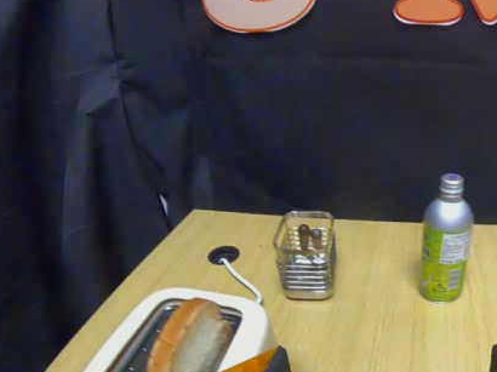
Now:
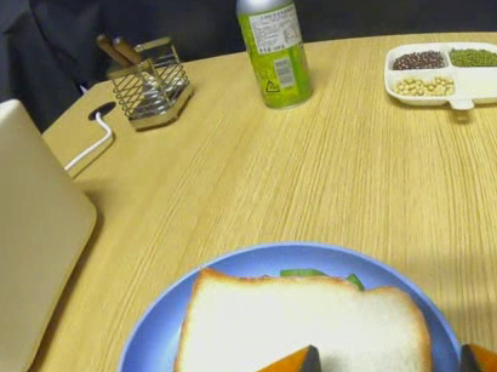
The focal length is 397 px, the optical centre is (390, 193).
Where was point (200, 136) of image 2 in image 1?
[369, 319]
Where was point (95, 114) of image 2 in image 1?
[217, 256]
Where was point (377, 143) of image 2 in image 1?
out of view
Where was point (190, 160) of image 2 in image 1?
[371, 345]
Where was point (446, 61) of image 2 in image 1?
out of view
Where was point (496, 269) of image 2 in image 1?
out of view
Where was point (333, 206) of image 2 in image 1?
out of view
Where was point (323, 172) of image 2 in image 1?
out of view
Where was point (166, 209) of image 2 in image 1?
out of view
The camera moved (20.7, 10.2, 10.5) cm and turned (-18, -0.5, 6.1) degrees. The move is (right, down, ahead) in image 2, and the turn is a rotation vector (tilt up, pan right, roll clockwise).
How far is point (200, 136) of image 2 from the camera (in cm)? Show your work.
Match in image 1: (369, 319)
Lens distortion: too large to triangulate
Estimated depth ≈ 41.8 cm
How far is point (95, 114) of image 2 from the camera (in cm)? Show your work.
Match in image 1: (217, 256)
Lens distortion: too large to triangulate
Estimated depth ≈ 50.2 cm
